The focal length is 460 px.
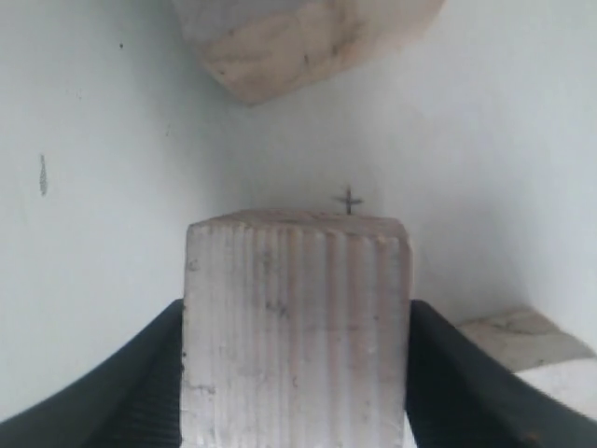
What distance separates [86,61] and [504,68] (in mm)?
137

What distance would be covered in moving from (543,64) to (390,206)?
6.4 centimetres

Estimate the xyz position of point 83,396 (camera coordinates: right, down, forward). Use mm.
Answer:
(-34, 30, 74)

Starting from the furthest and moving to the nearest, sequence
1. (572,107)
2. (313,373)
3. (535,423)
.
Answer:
(572,107)
(313,373)
(535,423)

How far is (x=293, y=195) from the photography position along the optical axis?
0.153m

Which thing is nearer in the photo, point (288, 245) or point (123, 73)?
point (288, 245)

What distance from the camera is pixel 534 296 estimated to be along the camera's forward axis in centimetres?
14.8

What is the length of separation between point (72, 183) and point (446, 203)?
0.415 feet

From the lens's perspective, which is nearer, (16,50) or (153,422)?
(153,422)

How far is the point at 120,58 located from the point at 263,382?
0.393 feet

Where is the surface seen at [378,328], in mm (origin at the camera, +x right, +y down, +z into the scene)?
(15, 23, 87)

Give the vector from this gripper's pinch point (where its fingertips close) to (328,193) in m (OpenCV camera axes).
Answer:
(0.011, -0.036, 0.031)

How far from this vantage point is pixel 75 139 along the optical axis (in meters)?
0.159

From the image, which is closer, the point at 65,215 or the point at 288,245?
the point at 288,245

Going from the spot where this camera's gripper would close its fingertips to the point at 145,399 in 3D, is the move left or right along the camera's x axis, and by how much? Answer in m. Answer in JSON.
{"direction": "left", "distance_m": 0.026}

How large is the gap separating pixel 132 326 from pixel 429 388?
0.346 ft

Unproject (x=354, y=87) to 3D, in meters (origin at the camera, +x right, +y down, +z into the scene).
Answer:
(0.019, -0.038, 0.149)

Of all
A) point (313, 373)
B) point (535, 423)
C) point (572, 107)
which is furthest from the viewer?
point (572, 107)

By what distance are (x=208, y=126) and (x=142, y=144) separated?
0.077ft

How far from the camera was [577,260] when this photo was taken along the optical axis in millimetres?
146

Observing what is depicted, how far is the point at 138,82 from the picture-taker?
0.156 meters

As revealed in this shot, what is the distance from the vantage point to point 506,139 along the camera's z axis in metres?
0.146

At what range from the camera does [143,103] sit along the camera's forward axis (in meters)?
0.156

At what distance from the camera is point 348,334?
88 mm

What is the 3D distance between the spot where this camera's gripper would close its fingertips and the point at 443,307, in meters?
0.057

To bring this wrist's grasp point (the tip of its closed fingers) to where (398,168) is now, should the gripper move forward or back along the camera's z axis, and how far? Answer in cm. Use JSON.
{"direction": "forward", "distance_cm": 2.9}

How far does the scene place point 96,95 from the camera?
158 mm
